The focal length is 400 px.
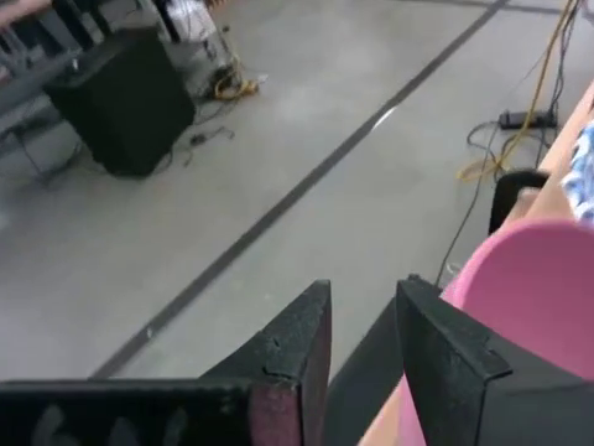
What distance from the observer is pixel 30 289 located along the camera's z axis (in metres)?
1.904

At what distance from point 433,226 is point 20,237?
208.3 centimetres

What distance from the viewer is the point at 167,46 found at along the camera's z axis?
3.078 metres

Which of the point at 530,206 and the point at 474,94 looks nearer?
the point at 530,206

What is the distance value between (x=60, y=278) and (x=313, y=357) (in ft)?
7.012

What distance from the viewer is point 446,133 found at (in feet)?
6.155

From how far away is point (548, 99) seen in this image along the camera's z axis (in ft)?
5.877

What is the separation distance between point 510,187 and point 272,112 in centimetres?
203.4

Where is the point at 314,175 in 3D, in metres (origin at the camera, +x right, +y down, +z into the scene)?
(0.089, -0.227, 1.914)

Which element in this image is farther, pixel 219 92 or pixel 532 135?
pixel 219 92

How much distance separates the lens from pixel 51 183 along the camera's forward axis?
246.9 cm

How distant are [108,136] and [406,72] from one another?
5.426 ft

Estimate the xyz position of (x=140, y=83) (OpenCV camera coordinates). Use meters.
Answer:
(-0.795, -0.712, 2.113)

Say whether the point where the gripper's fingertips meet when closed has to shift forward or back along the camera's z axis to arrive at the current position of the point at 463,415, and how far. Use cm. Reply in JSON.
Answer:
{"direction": "back", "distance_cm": 4.4}

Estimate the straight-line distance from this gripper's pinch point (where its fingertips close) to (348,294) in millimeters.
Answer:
1374

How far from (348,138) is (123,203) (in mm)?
1217

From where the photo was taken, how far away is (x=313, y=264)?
1578mm

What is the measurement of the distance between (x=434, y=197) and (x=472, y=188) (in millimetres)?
157

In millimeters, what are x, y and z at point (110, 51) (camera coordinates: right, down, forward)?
(-902, -835, 2021)

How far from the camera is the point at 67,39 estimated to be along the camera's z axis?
2.212 metres

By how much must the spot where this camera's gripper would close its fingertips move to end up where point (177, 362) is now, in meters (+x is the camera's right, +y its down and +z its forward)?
(-0.439, 0.474, 1.339)

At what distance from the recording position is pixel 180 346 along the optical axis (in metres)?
1.488

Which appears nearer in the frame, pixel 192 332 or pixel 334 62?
pixel 192 332

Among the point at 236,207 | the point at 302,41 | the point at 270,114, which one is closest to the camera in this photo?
the point at 236,207

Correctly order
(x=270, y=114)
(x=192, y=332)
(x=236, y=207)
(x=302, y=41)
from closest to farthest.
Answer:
(x=192, y=332)
(x=236, y=207)
(x=270, y=114)
(x=302, y=41)

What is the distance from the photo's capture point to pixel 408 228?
5.147ft

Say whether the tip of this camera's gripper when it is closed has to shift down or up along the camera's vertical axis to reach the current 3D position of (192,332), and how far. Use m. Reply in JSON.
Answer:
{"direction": "down", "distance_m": 0.387}
